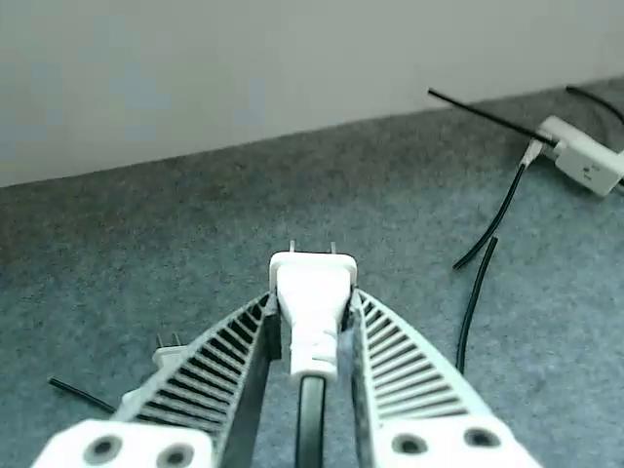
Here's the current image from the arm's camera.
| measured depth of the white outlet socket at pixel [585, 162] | 37.8 centimeters |
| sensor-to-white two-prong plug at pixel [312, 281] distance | 12.6 centimeters |
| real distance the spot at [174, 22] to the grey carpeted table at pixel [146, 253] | 18.0 centimeters |
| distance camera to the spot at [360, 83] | 41.9 centimeters |
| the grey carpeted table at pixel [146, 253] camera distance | 36.4 centimeters |
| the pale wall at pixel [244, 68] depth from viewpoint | 37.5 centimeters |
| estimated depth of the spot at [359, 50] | 38.8 centimeters |
